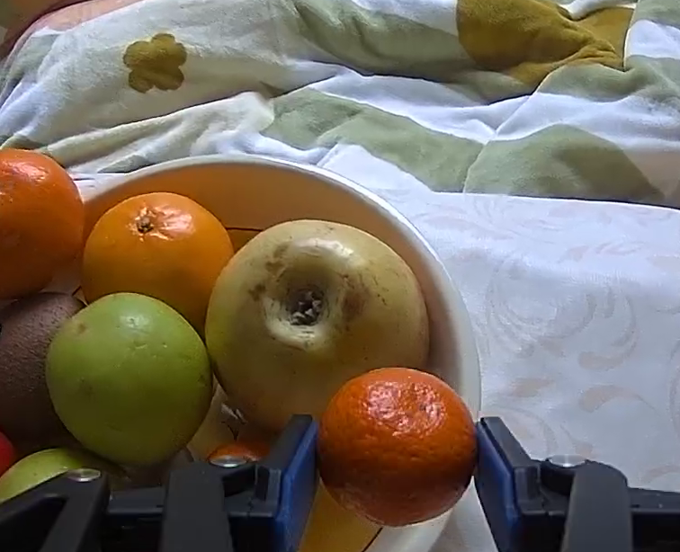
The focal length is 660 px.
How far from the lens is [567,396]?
0.228 metres

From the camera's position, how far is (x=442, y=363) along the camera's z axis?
0.208 meters

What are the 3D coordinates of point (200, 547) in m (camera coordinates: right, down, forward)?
(-0.017, 0.032, 0.075)

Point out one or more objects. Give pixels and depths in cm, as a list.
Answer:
- stickered kiwi [11,351]: 20.6 cm
- yellow apple [317,319]: 19.0 cm
- cream bowl [456,315]: 21.3 cm
- green apple [129,378]: 18.4 cm
- mandarin [398,445]: 12.4 cm

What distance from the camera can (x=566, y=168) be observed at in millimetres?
443

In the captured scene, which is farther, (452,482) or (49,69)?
(49,69)

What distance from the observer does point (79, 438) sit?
7.45 inches

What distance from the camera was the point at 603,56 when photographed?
0.536 metres

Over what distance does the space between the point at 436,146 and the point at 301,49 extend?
17.4cm

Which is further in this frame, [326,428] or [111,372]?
[111,372]

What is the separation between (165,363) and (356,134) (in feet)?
1.317

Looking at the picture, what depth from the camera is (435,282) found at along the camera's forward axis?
221 millimetres

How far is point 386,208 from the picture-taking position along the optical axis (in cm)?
23.9

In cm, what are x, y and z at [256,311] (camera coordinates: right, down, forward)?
(-2.4, 1.0, 19.0)

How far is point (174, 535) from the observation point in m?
0.077

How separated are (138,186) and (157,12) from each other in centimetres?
44.6

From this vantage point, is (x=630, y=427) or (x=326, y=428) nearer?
(x=326, y=428)

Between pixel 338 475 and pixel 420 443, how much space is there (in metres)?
0.018
